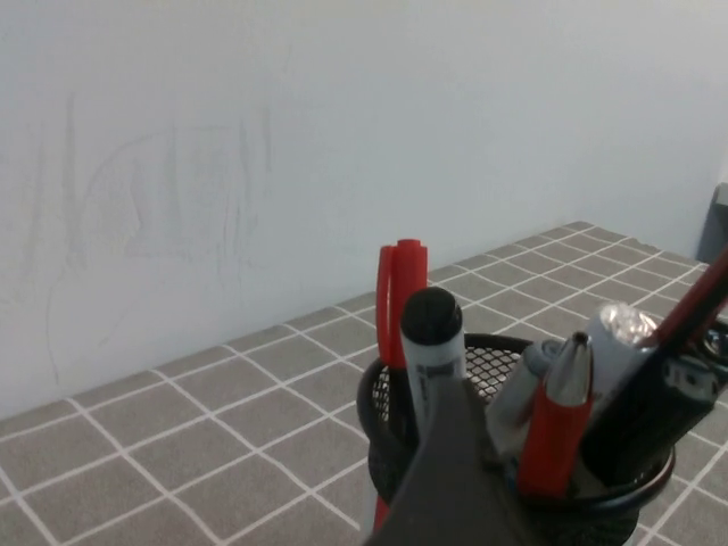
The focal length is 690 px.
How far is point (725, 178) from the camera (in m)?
1.043
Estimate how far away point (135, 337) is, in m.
0.391
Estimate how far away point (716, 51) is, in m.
0.853
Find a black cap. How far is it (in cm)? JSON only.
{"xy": [430, 315], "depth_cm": 16.3}
